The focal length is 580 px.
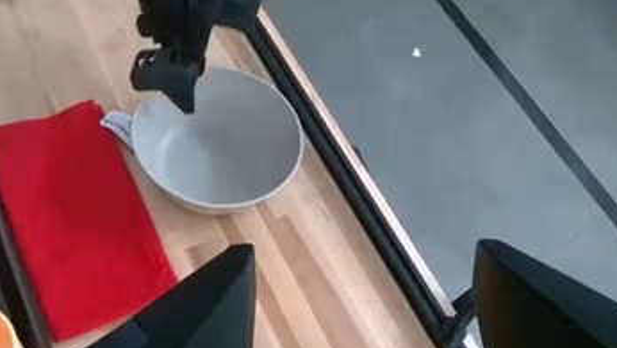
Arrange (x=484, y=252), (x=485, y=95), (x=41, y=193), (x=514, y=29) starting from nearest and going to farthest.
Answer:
1. (x=484, y=252)
2. (x=41, y=193)
3. (x=485, y=95)
4. (x=514, y=29)

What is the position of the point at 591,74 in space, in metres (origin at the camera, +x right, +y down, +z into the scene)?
(1.122, -0.397, 2.286)

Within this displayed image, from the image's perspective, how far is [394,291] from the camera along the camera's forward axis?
606mm

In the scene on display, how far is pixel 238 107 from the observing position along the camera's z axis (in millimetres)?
637

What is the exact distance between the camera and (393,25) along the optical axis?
215.2 cm

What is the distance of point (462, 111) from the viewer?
2004 mm

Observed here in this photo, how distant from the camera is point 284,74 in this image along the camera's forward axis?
28.15 inches

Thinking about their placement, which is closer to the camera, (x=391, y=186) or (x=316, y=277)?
(x=316, y=277)

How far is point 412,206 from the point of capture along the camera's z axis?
174.1 centimetres

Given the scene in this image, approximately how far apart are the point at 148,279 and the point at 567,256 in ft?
5.123

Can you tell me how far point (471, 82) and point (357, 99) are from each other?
464 millimetres

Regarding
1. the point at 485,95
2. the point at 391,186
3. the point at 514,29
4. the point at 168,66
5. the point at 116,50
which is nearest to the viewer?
the point at 168,66

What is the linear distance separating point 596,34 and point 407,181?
1.281 m

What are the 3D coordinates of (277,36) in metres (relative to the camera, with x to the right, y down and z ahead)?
(-0.040, -0.177, 0.747)

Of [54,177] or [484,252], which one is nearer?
[484,252]

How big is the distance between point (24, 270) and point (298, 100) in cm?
34.9

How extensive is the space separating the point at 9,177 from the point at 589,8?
2603mm

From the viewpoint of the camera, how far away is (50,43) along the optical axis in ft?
2.187

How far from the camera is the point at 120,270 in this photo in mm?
544

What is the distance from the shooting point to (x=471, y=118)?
1993mm

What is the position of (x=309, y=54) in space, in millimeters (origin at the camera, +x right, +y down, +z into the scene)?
(4, -407, 1972)

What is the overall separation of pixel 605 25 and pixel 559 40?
311 mm

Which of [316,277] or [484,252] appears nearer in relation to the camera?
[484,252]
